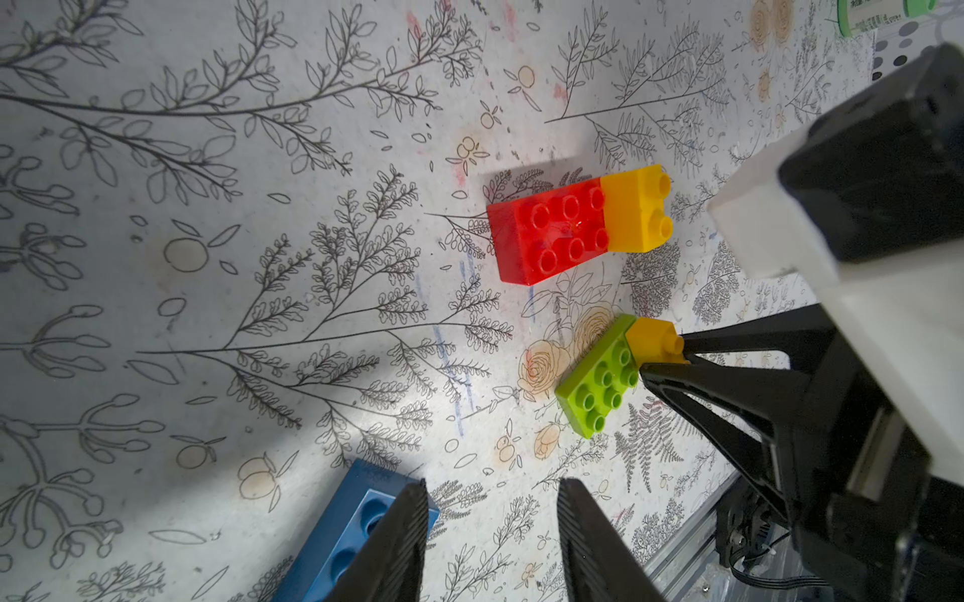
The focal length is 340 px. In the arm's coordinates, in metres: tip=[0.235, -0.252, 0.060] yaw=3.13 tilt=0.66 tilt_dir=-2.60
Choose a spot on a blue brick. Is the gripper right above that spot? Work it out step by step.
Blue brick: pixel (369, 487)
Where the gripper would land: (419, 421)
Offset right in the image ≈ -0.024 m
Offset up in the image ≈ -0.008 m
Image right, in the arm's axes = (cos(yaw), sin(yaw)) = (cos(3.13), sin(3.13)) = (-1.000, 0.012)
Image up, in the arm's axes = (-sin(yaw), cos(yaw)) = (-0.012, -1.000)
Move = offset right × image right + offset up × image up = -0.024 × (-1.000, 0.012) + (-0.008) × (-0.012, -1.000) = (0.024, 0.008) m
Target = tip + move = (0.235, -0.252) + (0.024, 0.008) = (0.259, -0.244) m
Length of the move = √(0.024² + 0.008²) = 0.025 m
Lined up (within 0.02 m)? 0.025 ≥ 0.02, so no
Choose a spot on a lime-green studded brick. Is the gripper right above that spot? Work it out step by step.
Lime-green studded brick: pixel (604, 374)
Where the gripper would land: (419, 421)
Offset right in the image ≈ 0.095 m
Offset up in the image ≈ 0.003 m
Image right, in the arm's axes = (cos(yaw), sin(yaw)) = (cos(3.13), sin(3.13)) = (-1.000, 0.012)
Image up, in the arm's axes = (-sin(yaw), cos(yaw)) = (-0.012, -1.000)
Move = offset right × image right + offset up × image up = 0.095 × (-1.000, 0.012) + 0.003 × (-0.012, -1.000) = (-0.095, -0.002) m
Target = tip + move = (0.235, -0.252) + (-0.095, -0.002) = (0.140, -0.254) m
Length of the move = √((-0.095)² + (-0.002)²) = 0.095 m
Lined up (within 0.02 m)? 0.095 ≥ 0.02, so no
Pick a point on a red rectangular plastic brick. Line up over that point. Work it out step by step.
Red rectangular plastic brick: pixel (550, 235)
Where the gripper would land: (419, 421)
Offset right in the image ≈ 0.050 m
Offset up in the image ≈ 0.069 m
Image right, in the arm's axes = (cos(yaw), sin(yaw)) = (cos(3.13), sin(3.13)) = (-1.000, 0.012)
Image up, in the arm's axes = (-sin(yaw), cos(yaw)) = (-0.012, -1.000)
Move = offset right × image right + offset up × image up = 0.050 × (-1.000, 0.012) + 0.069 × (-0.012, -1.000) = (-0.051, -0.068) m
Target = tip + move = (0.235, -0.252) + (-0.051, -0.068) = (0.184, -0.320) m
Length of the move = √((-0.051)² + (-0.068)²) = 0.085 m
Lined up already (within 0.02 m)? 0.085 ≥ 0.02, so no
